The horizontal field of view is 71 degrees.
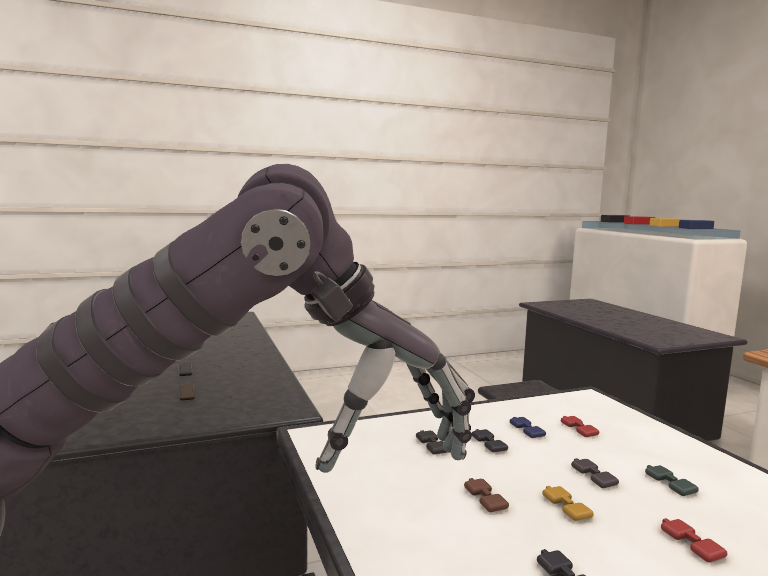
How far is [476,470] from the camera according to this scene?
5.747 ft

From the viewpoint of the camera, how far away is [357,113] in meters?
4.801

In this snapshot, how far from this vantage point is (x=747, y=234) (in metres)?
4.991

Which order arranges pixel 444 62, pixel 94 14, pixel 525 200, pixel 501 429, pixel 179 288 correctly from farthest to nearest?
pixel 525 200 > pixel 444 62 > pixel 94 14 > pixel 501 429 > pixel 179 288

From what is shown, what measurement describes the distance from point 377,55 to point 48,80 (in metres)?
2.582

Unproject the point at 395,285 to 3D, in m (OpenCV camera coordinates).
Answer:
(0.111, -0.024, 5.218)

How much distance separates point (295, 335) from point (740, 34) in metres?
4.927

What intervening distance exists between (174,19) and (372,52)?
1.620 m

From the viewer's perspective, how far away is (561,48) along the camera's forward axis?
5423mm

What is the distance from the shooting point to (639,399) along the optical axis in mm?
3581

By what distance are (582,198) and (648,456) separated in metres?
4.418

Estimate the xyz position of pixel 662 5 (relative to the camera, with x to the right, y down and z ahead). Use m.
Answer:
(2.952, -2.994, 5.746)

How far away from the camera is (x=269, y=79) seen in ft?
14.730

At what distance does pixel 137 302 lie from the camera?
1.211ft

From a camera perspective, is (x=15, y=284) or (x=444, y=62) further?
(x=444, y=62)

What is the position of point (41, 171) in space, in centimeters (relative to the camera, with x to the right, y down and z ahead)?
(-254.6, -86.6, 402.9)

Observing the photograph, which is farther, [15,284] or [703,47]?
[703,47]

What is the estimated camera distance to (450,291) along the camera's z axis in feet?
17.866

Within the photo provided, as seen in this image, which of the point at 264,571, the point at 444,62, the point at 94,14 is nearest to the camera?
the point at 264,571

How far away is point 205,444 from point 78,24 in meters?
3.523

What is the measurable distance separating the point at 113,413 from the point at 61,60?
3.109 m

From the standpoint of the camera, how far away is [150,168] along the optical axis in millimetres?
4286
